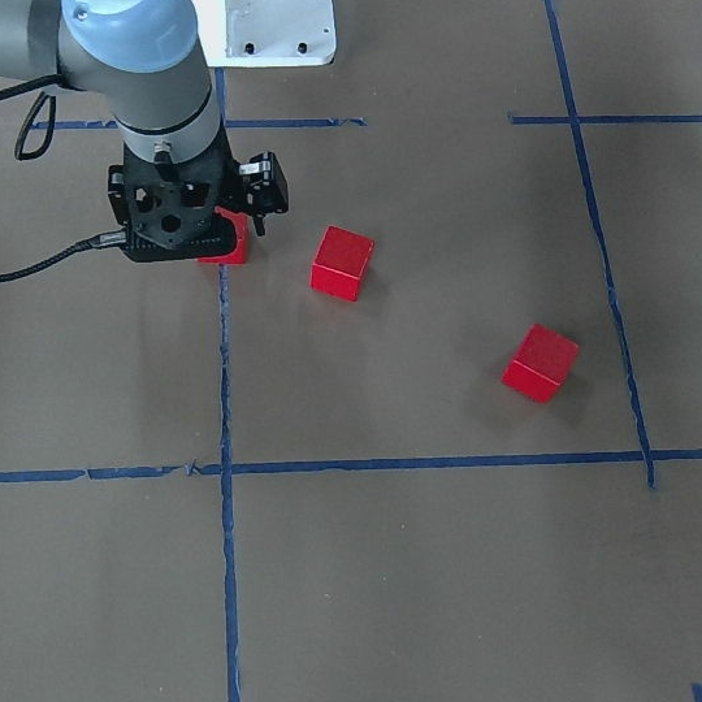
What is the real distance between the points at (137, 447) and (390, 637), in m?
0.286
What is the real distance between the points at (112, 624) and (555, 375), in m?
0.458
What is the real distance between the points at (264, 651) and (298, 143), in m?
0.537
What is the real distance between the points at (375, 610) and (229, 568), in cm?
13.3
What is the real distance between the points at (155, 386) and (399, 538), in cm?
27.2
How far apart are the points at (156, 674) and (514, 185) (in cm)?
62.0
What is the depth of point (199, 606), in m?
0.782
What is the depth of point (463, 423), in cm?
86.4
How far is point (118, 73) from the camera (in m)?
0.561
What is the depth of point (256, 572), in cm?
79.8
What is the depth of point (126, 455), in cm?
84.1
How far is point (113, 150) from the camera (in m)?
0.974
